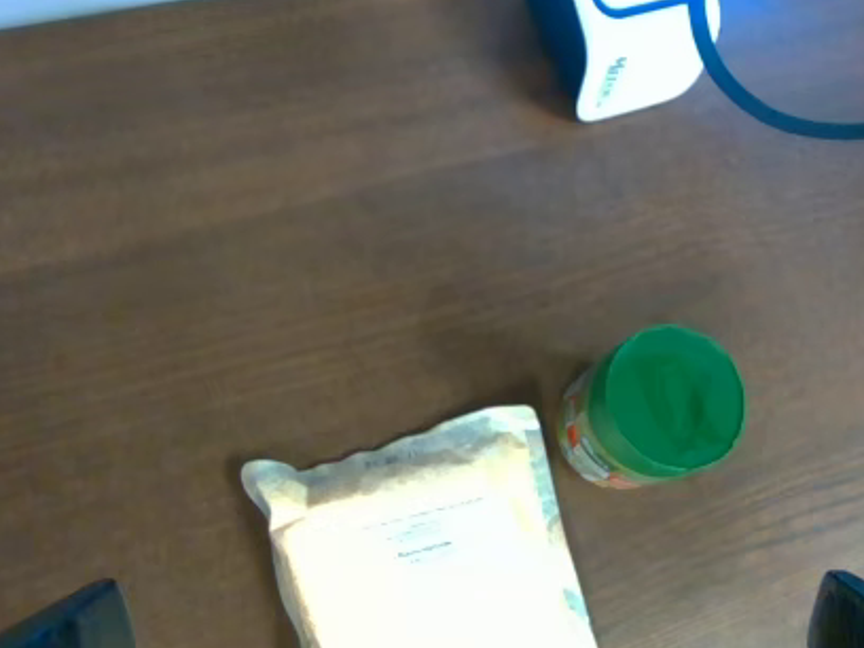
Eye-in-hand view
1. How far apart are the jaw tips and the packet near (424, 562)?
237 mm
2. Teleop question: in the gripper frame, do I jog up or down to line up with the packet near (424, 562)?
down
